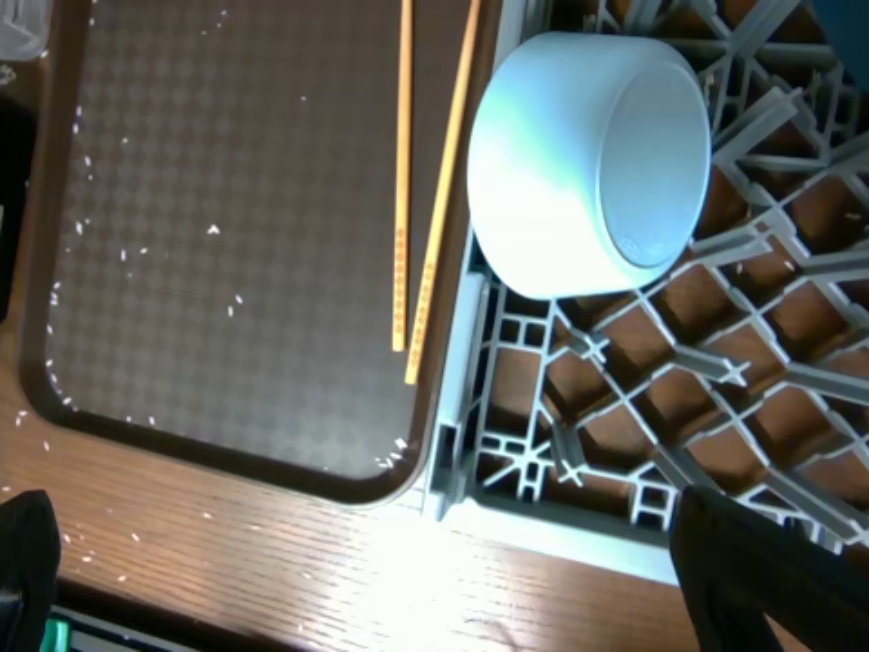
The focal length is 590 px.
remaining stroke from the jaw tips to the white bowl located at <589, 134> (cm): 15
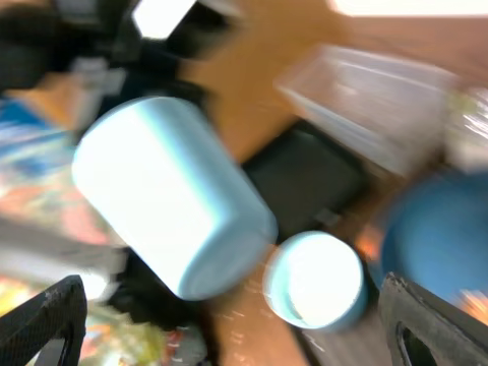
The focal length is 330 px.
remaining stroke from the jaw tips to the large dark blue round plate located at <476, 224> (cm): 25
